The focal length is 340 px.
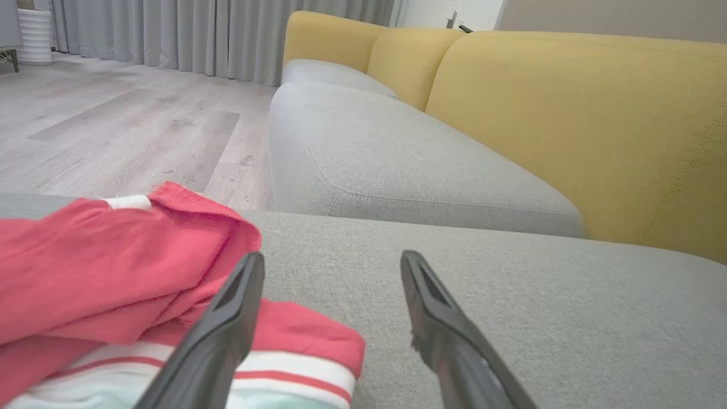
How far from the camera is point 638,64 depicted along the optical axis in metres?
0.730

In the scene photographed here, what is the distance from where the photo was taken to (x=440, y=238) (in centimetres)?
35.7

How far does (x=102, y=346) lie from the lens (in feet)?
0.419

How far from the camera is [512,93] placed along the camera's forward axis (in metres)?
1.055

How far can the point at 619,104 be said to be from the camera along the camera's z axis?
0.736 metres

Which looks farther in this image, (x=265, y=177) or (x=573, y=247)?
(x=265, y=177)

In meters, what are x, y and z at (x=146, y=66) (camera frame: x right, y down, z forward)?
(-1.949, -1.246, 2.988)

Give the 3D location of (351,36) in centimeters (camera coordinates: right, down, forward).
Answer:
(-9.2, -120.4, 256.1)

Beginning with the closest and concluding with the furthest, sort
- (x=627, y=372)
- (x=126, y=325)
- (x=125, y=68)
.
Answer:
(x=126, y=325), (x=627, y=372), (x=125, y=68)

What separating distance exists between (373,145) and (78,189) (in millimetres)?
918

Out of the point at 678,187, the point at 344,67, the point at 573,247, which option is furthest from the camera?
the point at 344,67

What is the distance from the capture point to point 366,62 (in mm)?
2627

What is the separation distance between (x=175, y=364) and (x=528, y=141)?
1.033m

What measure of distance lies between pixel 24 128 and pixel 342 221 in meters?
1.656

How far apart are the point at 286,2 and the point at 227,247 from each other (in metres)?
3.528

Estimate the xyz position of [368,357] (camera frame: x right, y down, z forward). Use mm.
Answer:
(3, 85, 185)

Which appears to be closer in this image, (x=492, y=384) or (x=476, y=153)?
(x=492, y=384)

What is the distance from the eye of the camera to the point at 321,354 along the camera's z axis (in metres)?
0.141

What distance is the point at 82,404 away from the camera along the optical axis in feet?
0.358

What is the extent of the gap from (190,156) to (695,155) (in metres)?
1.469

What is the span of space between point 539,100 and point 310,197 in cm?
70.7

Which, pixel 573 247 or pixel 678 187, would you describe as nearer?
pixel 573 247

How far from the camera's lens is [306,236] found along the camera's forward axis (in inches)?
11.90
